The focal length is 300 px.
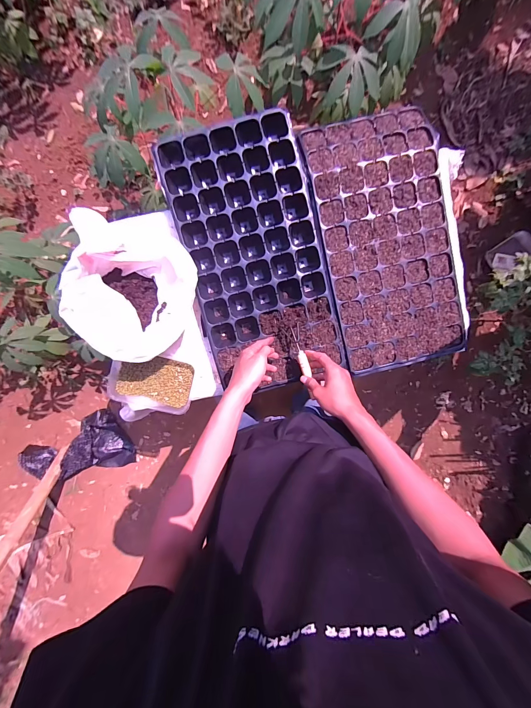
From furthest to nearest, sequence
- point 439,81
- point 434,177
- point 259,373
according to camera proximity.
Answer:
1. point 439,81
2. point 434,177
3. point 259,373

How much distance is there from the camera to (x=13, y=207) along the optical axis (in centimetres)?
133.0

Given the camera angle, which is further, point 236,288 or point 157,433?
point 157,433

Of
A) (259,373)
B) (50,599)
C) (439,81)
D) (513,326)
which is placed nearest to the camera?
(259,373)

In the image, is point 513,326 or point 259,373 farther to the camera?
point 513,326

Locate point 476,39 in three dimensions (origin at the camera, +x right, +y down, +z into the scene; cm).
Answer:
(90.1, -134.5, 129.1)

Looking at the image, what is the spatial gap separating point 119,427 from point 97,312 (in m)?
1.013

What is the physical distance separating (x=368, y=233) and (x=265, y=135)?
0.290m

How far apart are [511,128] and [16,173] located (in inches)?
84.89

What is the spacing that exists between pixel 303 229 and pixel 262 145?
172mm

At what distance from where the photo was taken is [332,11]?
73.2 cm

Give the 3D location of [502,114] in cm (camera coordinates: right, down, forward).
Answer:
(103.0, -104.2, 131.4)

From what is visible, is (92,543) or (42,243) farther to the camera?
(92,543)

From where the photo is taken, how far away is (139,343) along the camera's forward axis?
0.575 m

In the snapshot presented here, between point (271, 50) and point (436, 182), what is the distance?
0.642m

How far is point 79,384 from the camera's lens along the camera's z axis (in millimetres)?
1371

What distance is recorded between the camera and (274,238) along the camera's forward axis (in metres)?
0.640

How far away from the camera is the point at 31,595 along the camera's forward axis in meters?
1.438

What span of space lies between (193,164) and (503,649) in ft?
2.457

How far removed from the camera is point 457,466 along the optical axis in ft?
5.373

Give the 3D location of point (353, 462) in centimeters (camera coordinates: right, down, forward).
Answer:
(12.5, 15.4, 43.0)

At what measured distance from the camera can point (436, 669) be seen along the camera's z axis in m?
0.169

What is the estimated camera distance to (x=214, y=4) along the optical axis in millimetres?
1258
